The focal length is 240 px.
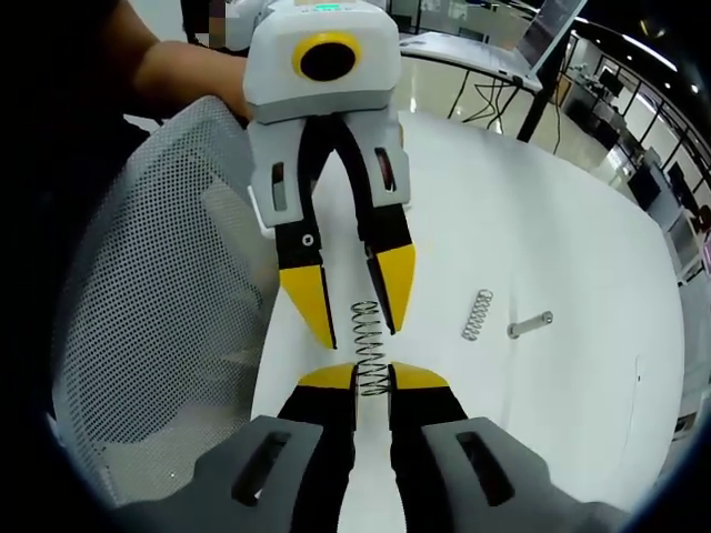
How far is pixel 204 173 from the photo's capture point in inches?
6.47

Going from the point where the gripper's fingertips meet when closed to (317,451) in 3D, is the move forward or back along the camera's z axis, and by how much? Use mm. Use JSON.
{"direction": "back", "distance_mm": 81}

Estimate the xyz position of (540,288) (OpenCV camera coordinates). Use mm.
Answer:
(208, 32, 222)

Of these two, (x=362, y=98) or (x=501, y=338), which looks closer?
(x=362, y=98)

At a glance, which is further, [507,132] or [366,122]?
[507,132]

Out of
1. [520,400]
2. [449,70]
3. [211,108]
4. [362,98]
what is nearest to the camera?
[362,98]

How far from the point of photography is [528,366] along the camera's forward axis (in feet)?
0.595

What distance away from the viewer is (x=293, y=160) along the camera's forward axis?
0.357 ft

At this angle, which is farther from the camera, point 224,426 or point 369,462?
point 224,426

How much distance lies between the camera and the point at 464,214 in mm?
267

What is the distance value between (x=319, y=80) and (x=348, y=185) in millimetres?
207

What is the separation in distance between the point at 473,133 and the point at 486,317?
0.343 metres

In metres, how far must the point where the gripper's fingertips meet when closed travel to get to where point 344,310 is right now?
0.091

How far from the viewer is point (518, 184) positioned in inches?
11.88

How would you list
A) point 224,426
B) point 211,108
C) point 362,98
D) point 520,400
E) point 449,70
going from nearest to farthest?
1. point 362,98
2. point 211,108
3. point 520,400
4. point 224,426
5. point 449,70

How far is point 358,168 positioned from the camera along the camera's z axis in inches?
4.75

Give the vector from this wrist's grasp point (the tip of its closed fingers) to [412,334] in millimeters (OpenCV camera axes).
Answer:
(39, 4, 76)

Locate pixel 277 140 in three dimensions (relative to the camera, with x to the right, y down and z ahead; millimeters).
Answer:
(-46, -64, 106)

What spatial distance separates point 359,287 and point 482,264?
13.6 centimetres

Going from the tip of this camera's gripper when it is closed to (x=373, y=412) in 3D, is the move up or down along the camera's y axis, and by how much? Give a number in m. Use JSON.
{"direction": "down", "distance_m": 0.066}

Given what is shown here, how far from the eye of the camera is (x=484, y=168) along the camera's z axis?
31.2cm

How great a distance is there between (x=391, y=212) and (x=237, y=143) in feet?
0.553

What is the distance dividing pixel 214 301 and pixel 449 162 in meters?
0.355

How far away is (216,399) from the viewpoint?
0.191 meters

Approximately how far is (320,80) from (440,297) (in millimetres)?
202

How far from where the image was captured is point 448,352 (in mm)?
193

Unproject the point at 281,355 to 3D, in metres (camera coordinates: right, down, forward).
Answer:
(-0.075, 0.085, 0.190)
